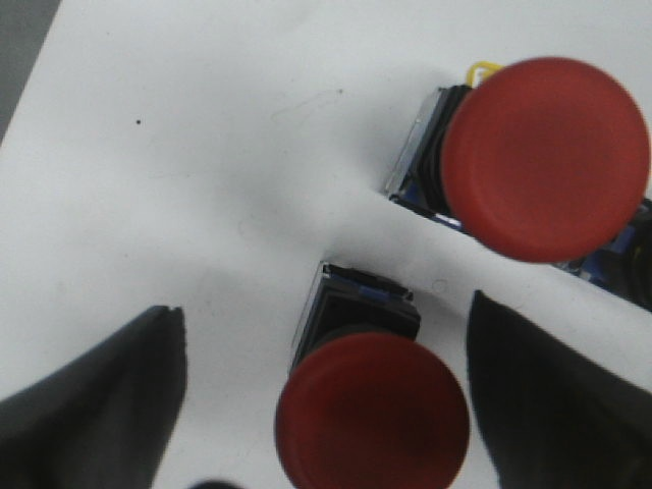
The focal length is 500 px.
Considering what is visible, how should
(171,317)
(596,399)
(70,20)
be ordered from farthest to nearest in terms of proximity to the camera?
(70,20)
(171,317)
(596,399)

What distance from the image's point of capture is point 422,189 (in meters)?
0.141

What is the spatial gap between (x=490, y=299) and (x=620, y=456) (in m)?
0.106

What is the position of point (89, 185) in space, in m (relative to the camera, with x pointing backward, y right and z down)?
(-0.162, -0.076, -0.012)

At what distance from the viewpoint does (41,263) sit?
0.165 m

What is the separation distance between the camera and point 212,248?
0.544ft

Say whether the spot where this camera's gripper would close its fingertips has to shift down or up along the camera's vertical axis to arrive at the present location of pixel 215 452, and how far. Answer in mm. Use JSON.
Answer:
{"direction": "down", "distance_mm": 46}

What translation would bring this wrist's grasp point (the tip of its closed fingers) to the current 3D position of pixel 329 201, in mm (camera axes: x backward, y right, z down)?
(-48, 1, -40)

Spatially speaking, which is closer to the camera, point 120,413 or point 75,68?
point 120,413

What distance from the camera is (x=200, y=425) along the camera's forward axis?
173 millimetres

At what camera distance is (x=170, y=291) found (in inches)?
6.58

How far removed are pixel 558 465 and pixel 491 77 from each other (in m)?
0.066

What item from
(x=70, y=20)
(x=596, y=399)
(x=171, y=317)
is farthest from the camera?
(x=70, y=20)

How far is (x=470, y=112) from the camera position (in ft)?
0.303

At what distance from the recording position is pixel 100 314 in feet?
0.549

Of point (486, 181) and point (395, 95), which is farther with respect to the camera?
point (395, 95)

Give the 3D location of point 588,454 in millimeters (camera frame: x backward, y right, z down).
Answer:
(-71, 36, 32)

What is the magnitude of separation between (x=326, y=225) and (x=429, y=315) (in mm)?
46

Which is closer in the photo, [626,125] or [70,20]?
[626,125]

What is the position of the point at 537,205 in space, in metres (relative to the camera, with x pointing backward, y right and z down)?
(-0.090, 0.037, -0.003)

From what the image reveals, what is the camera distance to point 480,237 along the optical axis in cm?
9.4

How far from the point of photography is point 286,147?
162 mm

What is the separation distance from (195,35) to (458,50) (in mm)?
83

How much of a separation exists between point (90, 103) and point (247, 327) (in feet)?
0.287

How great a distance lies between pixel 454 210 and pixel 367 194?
71mm

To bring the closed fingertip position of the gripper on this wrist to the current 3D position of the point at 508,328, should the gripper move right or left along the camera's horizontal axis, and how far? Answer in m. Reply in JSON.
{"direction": "right", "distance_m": 0.036}

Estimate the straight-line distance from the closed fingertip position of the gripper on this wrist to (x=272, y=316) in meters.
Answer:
0.056
